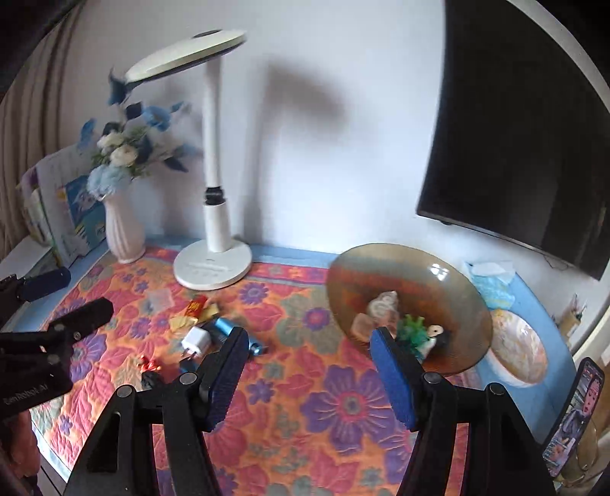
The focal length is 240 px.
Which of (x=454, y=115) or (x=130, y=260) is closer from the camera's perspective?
(x=454, y=115)

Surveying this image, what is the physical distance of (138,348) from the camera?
261 mm

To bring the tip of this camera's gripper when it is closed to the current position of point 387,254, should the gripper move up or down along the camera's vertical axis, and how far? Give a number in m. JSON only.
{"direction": "up", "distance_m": 0.066}

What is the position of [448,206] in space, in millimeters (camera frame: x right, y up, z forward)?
(235, 106, 332)

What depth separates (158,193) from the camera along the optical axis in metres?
0.464

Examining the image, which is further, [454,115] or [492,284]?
[492,284]

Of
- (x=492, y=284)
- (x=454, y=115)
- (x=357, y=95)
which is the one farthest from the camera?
(x=492, y=284)

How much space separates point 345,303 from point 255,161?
1.038 ft

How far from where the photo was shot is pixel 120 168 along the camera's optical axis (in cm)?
29.5

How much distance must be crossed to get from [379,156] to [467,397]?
429 mm

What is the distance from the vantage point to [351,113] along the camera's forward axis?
35.1cm

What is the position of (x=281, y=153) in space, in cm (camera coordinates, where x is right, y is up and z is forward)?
(-4.9, 22.2, 40.8)

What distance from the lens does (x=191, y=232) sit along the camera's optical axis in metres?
0.522

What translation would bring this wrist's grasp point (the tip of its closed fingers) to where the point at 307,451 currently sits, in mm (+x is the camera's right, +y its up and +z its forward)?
(-1, -152, 62)

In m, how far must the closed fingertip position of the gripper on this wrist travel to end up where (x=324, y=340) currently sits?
0.202

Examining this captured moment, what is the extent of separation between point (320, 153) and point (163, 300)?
0.384 metres

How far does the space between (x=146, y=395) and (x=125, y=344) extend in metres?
0.295

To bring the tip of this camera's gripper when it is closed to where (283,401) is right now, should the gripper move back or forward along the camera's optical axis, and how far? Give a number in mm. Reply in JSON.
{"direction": "forward", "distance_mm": 112}

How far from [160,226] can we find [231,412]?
1.650ft

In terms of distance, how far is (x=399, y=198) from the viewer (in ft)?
1.433

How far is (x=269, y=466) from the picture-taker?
174 mm

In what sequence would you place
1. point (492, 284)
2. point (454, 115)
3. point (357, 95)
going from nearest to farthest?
point (454, 115) → point (357, 95) → point (492, 284)

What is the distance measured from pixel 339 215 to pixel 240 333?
407 millimetres

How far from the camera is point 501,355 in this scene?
0.298 m

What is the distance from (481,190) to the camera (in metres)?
0.302

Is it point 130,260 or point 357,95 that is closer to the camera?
point 357,95

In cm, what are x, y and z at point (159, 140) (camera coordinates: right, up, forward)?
(-30.7, 27.0, 36.3)
